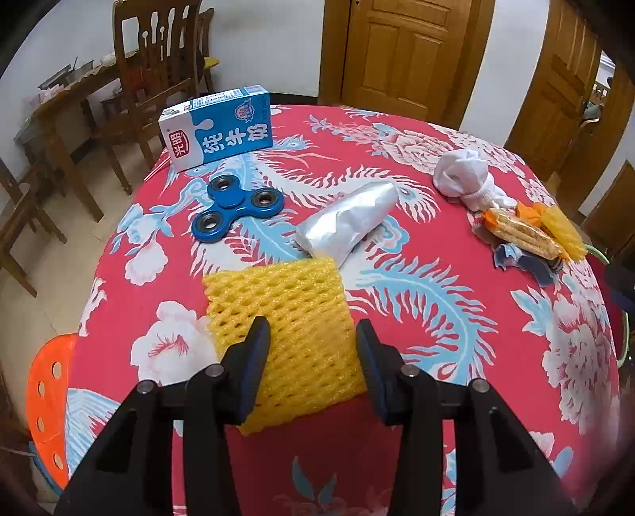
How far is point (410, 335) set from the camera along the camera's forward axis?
0.13 metres

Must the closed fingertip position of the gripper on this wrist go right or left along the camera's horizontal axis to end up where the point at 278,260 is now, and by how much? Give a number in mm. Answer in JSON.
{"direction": "left", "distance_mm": 23}

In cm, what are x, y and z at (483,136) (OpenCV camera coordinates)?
(113.5, -84.8, 118.2)

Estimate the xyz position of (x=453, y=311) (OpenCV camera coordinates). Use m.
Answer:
(0.091, 0.032, 0.140)

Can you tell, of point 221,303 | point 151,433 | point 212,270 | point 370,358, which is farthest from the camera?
point 212,270

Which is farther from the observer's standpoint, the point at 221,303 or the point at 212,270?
the point at 212,270

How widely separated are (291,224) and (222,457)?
0.15m

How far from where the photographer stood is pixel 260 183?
7.89 inches

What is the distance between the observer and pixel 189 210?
180 mm

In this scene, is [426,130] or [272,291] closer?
[272,291]

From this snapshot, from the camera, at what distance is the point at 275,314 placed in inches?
4.75

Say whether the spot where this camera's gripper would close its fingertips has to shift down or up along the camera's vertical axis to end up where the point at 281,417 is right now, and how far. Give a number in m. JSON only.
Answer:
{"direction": "down", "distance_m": 0.040}

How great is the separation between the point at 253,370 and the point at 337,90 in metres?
1.96

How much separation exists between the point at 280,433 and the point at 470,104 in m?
1.75

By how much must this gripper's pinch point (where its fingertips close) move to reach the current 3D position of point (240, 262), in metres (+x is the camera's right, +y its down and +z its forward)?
(-0.048, -0.035, 0.024)

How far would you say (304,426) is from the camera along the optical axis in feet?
0.34

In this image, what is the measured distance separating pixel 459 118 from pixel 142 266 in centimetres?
174.8

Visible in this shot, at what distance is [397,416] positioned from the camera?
0.206 ft

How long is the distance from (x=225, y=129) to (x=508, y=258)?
0.28 metres

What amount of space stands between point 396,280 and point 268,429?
117 mm

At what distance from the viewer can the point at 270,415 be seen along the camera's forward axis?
0.10 meters

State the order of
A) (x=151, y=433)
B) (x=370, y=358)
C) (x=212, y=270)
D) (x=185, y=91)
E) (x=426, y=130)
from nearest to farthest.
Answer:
1. (x=151, y=433)
2. (x=370, y=358)
3. (x=212, y=270)
4. (x=426, y=130)
5. (x=185, y=91)

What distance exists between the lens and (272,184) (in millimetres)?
199

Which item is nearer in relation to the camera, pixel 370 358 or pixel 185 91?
pixel 370 358

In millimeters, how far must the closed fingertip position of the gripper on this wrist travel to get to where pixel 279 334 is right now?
22

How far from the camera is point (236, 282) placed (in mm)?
125

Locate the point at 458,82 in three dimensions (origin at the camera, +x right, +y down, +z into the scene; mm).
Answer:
(911, -1134, 1017)
